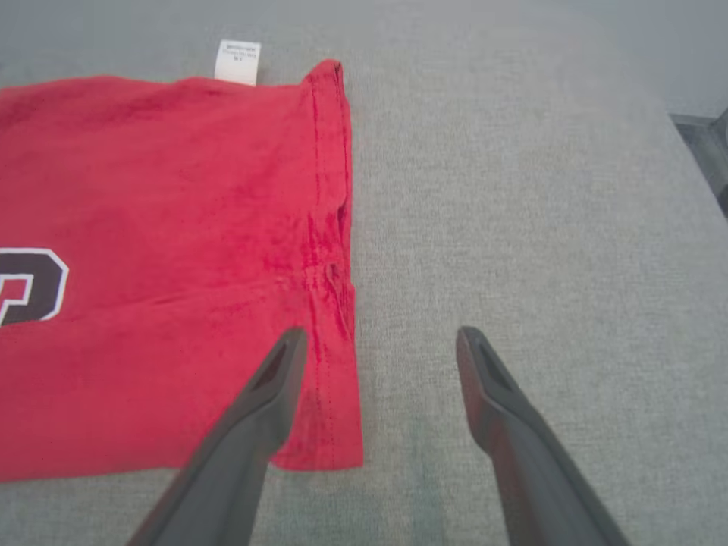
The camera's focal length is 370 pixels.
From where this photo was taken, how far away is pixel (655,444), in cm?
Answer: 15.8
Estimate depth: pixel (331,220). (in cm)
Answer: 19.4
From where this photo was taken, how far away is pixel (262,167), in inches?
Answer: 8.5
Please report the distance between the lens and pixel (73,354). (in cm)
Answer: 16.4
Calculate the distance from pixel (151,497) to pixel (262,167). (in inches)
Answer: 6.6
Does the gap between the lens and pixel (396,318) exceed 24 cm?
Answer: no
